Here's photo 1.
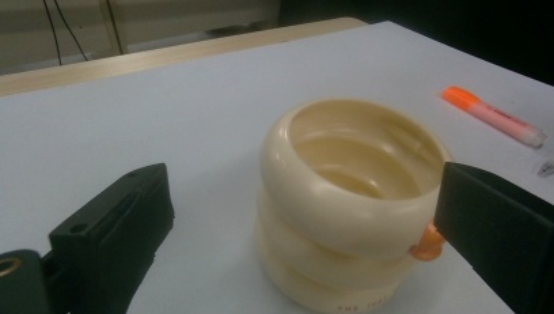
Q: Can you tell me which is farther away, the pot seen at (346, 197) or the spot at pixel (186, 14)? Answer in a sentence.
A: For the pot seen at (346, 197) versus the spot at pixel (186, 14), the deeper object is the spot at pixel (186, 14).
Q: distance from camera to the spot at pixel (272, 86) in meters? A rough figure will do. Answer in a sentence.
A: Measured from the camera, the spot at pixel (272, 86) is 0.37 m away.
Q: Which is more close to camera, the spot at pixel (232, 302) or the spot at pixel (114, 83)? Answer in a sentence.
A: For the spot at pixel (232, 302) versus the spot at pixel (114, 83), closer to the camera is the spot at pixel (232, 302).
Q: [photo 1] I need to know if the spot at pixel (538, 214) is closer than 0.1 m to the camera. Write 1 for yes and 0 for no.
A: 1
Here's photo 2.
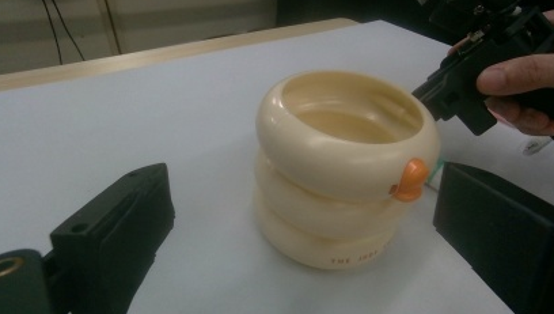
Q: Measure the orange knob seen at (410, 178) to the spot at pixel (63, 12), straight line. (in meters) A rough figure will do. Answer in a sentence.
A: A string stretched from the orange knob seen at (410, 178) to the spot at pixel (63, 12) would measure 1.48 m.
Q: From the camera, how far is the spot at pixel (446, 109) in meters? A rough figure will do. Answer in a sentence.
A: The camera's distance to the spot at pixel (446, 109) comes out to 0.21 m.
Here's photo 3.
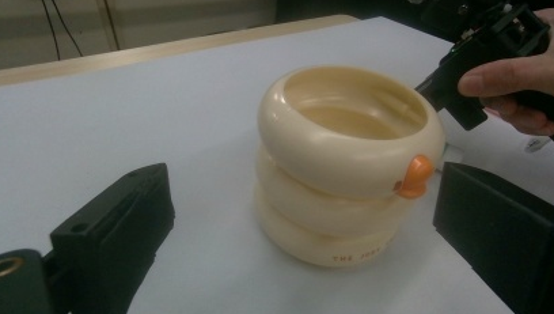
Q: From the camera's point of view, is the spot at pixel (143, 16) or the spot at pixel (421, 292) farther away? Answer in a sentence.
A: Of the spot at pixel (421, 292) and the spot at pixel (143, 16), the one with the larger depth is the spot at pixel (143, 16).
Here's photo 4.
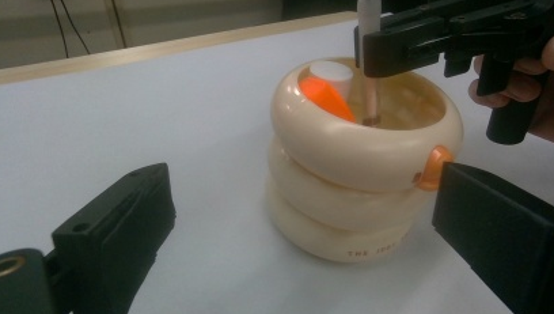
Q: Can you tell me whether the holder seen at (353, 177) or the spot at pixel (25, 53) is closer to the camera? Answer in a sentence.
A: The holder seen at (353, 177) and the spot at pixel (25, 53) differ in depth, and the closer of them is the holder seen at (353, 177).
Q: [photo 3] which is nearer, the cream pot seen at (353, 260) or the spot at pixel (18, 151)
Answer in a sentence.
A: Between the spot at pixel (18, 151) and the cream pot seen at (353, 260), the nearer to the camera turns out to be the cream pot seen at (353, 260).
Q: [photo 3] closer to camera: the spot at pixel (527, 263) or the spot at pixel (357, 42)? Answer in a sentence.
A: In the comparison between the spot at pixel (527, 263) and the spot at pixel (357, 42), the closer to the camera is the spot at pixel (527, 263).
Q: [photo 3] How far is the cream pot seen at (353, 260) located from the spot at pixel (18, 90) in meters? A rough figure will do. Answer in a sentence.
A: The segment joining the cream pot seen at (353, 260) and the spot at pixel (18, 90) has a length of 0.37 m.
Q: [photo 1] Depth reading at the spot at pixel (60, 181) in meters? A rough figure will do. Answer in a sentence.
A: From the look of it, the spot at pixel (60, 181) is 0.23 m from the camera.
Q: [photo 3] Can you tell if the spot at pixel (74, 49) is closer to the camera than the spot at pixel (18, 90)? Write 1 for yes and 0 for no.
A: 0
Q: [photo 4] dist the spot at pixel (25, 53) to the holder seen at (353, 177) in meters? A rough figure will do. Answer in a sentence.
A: The actual distance between the spot at pixel (25, 53) and the holder seen at (353, 177) is close to 1.47 m.
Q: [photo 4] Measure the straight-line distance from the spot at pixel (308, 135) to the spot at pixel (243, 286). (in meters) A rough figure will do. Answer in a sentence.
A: The distance of the spot at pixel (308, 135) from the spot at pixel (243, 286) is about 0.10 m.
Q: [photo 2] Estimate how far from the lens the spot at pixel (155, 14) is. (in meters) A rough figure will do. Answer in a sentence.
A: The spot at pixel (155, 14) sits 1.38 m from the camera.
